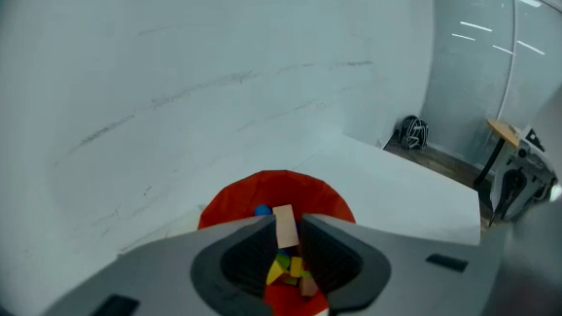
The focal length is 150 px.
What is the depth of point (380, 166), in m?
0.46
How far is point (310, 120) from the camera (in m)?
0.46
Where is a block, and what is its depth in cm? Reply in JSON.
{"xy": [284, 217], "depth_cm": 20.0}
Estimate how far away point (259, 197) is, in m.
0.22
